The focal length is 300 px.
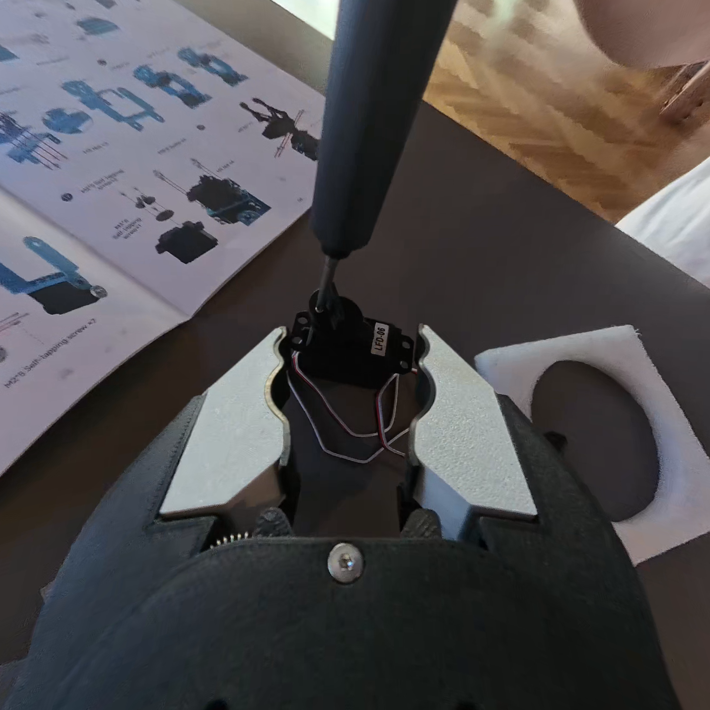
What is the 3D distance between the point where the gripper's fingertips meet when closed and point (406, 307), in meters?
0.047

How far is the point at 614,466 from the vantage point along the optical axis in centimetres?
17.2

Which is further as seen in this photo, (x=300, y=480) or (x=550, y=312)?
(x=550, y=312)

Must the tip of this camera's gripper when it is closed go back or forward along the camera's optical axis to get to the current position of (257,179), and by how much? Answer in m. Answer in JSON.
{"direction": "forward", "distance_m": 0.043}

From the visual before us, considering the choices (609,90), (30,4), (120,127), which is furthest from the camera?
(609,90)

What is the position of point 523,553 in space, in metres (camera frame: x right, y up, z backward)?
(0.031, -0.036, -0.055)

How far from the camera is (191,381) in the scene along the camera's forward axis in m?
0.143

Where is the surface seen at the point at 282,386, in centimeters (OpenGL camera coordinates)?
(-2.5, -1.1, -10.5)

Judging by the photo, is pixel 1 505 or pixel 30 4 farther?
pixel 30 4

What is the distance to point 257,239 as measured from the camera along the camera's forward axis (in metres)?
0.178

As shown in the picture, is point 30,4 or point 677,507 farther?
point 30,4

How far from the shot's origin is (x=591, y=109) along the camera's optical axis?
256.2 cm

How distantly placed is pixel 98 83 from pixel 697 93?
4.471m

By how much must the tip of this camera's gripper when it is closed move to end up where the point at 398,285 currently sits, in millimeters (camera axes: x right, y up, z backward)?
(28, 29, -35)

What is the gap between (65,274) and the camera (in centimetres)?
14.1

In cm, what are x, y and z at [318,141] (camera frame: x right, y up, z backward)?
(-2.7, 15.8, -22.1)

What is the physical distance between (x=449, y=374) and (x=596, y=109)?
3.867 meters

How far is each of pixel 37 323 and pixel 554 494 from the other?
0.640 feet

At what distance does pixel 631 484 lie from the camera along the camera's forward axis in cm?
16.9

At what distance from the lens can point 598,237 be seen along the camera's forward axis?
246mm

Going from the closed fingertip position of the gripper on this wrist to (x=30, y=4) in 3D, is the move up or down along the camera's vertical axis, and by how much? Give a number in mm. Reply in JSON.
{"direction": "up", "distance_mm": 234}

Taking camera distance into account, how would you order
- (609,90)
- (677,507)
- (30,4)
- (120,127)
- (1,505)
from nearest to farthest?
(1,505) → (677,507) → (120,127) → (30,4) → (609,90)

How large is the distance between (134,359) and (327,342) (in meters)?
0.095

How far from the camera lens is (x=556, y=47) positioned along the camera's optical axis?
288.9 cm

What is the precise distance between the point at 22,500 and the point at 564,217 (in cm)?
37.1

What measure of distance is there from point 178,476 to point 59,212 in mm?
179

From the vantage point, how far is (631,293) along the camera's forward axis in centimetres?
22.9
